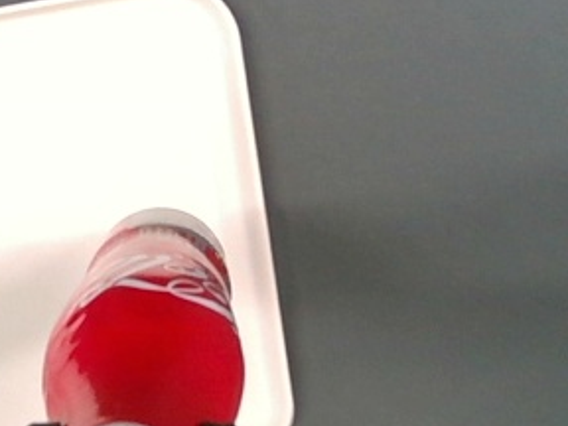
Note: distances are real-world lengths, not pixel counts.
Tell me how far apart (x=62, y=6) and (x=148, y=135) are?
8.0cm

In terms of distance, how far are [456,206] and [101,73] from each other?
0.20 metres

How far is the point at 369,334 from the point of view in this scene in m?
0.44

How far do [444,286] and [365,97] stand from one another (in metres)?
0.12

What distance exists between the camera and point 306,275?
0.43 metres

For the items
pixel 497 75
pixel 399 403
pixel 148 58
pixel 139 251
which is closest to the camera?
pixel 139 251

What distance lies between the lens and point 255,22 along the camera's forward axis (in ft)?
1.29

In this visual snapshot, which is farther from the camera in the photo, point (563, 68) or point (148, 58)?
point (563, 68)

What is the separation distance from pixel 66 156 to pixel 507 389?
0.28 metres

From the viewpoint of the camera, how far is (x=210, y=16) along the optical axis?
38.6 cm

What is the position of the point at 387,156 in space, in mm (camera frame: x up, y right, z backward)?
(30, 54, -418)

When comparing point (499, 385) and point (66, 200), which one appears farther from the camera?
point (499, 385)

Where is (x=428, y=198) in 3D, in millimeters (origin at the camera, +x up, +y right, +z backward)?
(8, 76, -426)

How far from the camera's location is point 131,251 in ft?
0.74

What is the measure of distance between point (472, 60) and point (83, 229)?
8.80 inches

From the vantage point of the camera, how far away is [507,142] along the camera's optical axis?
42.5 centimetres

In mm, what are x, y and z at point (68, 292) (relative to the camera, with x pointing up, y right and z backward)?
(-44, -120, -410)

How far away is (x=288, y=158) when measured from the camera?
41.2cm

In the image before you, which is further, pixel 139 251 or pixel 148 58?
pixel 148 58

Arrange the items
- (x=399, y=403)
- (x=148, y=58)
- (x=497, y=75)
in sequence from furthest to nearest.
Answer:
(x=399, y=403), (x=497, y=75), (x=148, y=58)

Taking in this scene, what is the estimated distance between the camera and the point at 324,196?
41.8cm

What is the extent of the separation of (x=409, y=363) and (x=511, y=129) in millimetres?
141

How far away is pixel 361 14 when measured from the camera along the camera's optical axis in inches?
15.72
